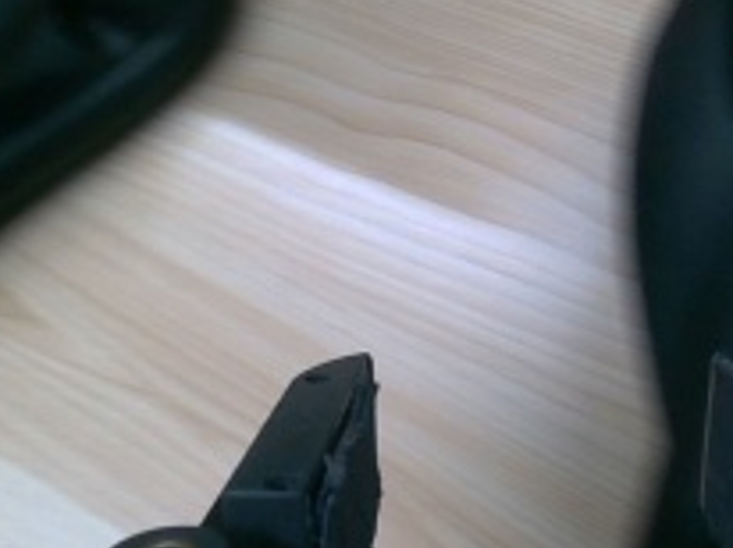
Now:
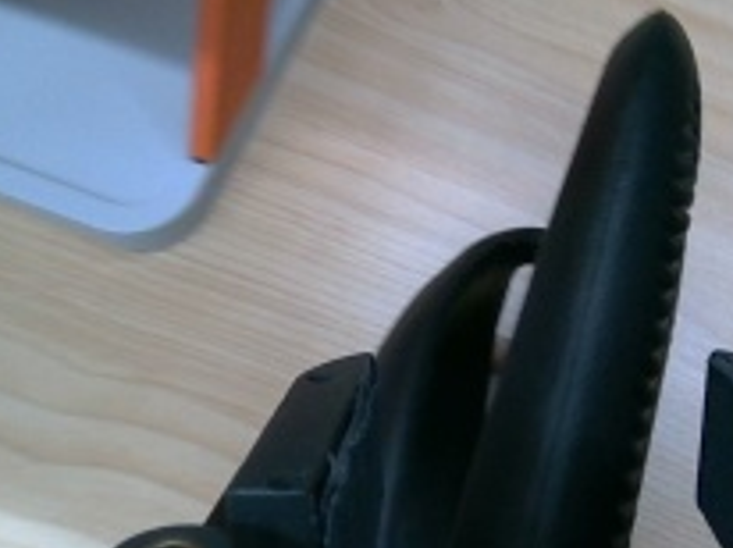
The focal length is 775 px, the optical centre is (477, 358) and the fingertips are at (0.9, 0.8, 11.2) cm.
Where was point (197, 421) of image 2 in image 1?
[490, 110]
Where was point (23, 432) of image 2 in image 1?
[348, 110]
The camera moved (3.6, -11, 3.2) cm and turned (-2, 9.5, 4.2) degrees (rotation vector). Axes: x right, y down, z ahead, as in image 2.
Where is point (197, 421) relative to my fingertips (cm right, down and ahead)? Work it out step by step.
Same point in image 1: (490, 110)
Lens distortion: small
With the camera's turn undone = (490, 110) rotated by (2, -9.5, -4.2) degrees = (340, 81)
Shift in y = 81 - 421 = -340 px
Pixels from centre = 81 - 358 = -277 px
Depth = (focal length × move down - pixels from centre × move ahead) / shift = (775 × (-11) - (-277) × 3.2) / (-340) = (-8525 - (-886.4)) / (-340) = -7638.6 / (-340) = 22.5 cm
Right of the camera = (x - centre x) × depth / focal length = (197 - 477) × 22.5 / 775 = -8.1 cm
Down from the camera = (y - centre y) × depth / focal length = (421 - 358) × 22.5 / 775 = 1.8 cm
From the fingertips = (right, down, depth) - fingertips = (-8.1, 1.8, 22.5) - (0.9, 0.8, 11.2) = (-9.0, 1.0, 11.3) cm
Between the fingers? no
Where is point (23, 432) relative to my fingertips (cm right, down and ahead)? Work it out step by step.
Same point in image 1: (348, 110)
Lens distortion: small
With the camera's turn undone = (348, 110) rotated by (2, -9.5, -4.2) degrees = (188, 83)
Shift in y = 83 - 432 = -349 px
Pixels from centre = 83 - 358 = -275 px
Depth = (focal length × move down - pixels from centre × move ahead) / shift = (775 × (-11) - (-275) × 3.2) / (-349) = (-8525 - (-880)) / (-349) = -7645 / (-349) = 21.9 cm
Right of the camera = (x - centre x) × depth / focal length = (23 - 477) × 21.9 / 775 = -12.8 cm
Down from the camera = (y - centre y) × depth / focal length = (432 - 358) × 21.9 / 775 = 2.1 cm
From the fingertips = (right, down, depth) - fingertips = (-12.8, 2.1, 21.9) - (0.9, 0.8, 11.2) = (-13.7, 1.3, 10.7) cm
Between the fingers? no
